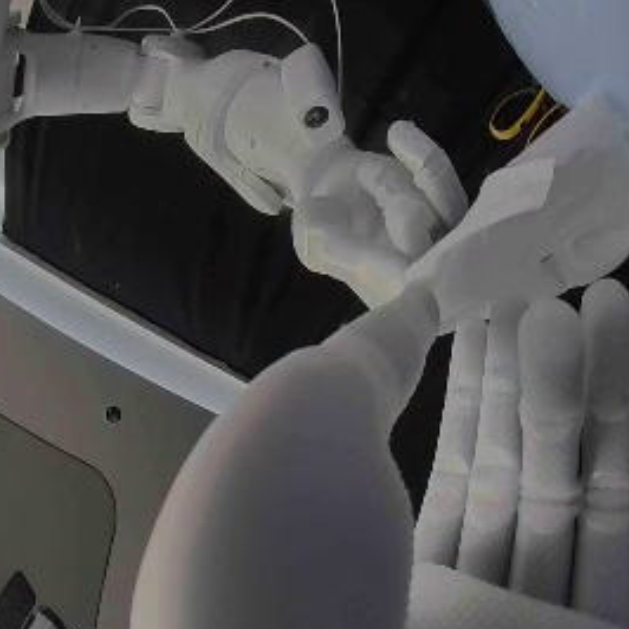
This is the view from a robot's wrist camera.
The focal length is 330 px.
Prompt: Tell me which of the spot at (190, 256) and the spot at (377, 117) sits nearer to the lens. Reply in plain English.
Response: When the spot at (190, 256) and the spot at (377, 117) are compared by distance to the camera, the closer is the spot at (377, 117).

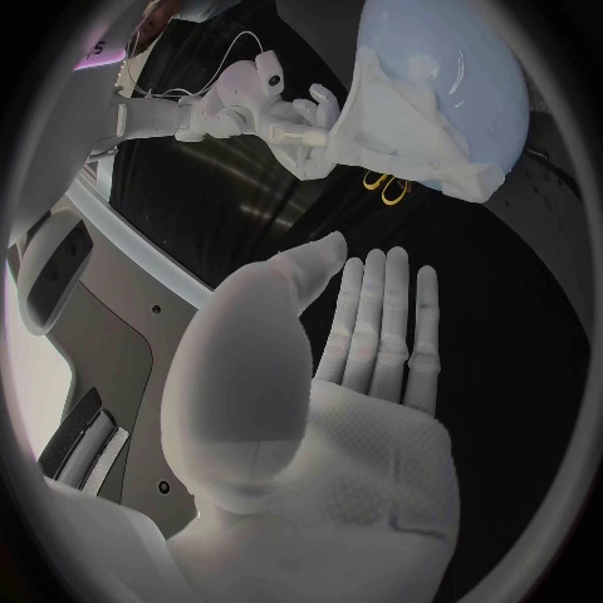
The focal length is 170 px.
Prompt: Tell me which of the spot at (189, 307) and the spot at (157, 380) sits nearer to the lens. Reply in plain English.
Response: When the spot at (189, 307) and the spot at (157, 380) are compared by distance to the camera, the closer is the spot at (157, 380).

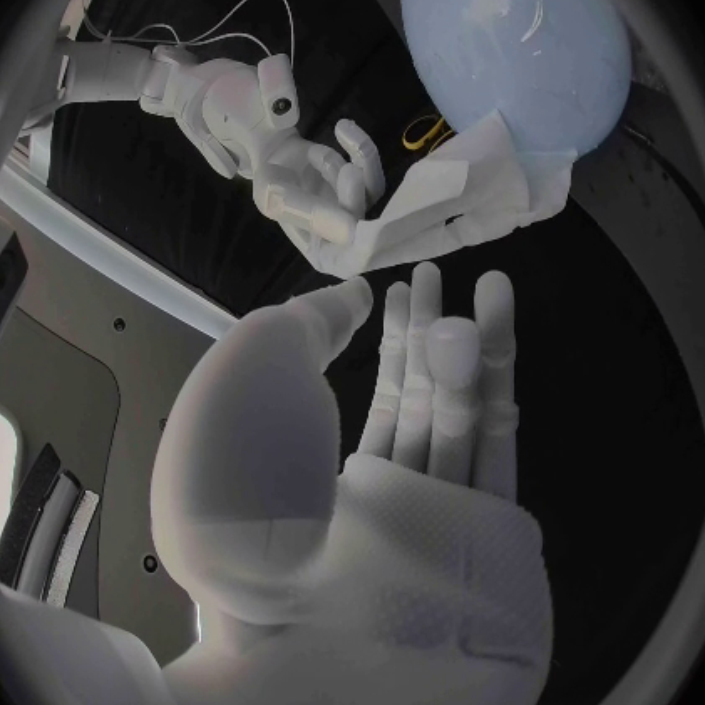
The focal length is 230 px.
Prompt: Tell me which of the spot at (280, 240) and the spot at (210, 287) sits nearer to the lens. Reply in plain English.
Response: When the spot at (280, 240) and the spot at (210, 287) are compared by distance to the camera, the closer is the spot at (280, 240).

